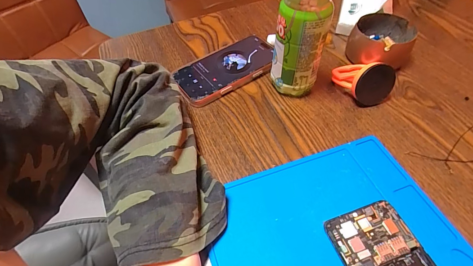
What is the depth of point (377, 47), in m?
0.384
